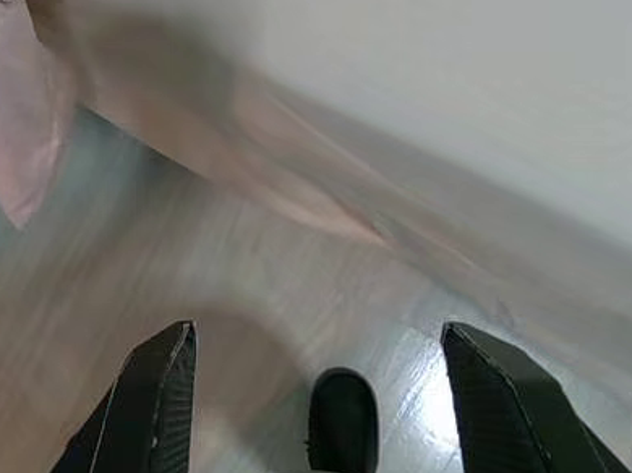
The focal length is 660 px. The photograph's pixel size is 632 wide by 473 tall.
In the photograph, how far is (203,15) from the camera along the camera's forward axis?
0.247 metres

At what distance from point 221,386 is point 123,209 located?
0.220 m

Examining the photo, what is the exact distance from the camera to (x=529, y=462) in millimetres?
78

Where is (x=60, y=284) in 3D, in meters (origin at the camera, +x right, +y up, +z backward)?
(-0.285, -0.053, -0.712)

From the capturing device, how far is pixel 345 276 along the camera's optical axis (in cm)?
69.4

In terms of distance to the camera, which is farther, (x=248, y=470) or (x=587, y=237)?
(x=248, y=470)

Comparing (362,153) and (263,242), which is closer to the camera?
(362,153)

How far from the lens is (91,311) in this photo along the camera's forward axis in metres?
0.707

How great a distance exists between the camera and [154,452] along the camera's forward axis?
0.077 metres

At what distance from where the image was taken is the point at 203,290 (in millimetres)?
698

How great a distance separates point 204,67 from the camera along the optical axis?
0.836 feet

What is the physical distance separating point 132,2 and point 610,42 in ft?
0.563

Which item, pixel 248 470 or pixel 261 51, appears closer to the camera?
pixel 261 51

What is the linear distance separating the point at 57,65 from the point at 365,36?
11.9 cm

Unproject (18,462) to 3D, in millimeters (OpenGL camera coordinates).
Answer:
(-335, -255, -707)

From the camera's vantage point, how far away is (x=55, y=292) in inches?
28.05

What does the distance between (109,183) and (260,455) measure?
13.41 inches

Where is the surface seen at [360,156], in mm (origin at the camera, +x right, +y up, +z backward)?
(17, 31, -259)

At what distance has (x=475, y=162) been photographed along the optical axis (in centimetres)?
23.0

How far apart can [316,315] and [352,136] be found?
46.3cm

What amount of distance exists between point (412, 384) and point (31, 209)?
0.506 metres
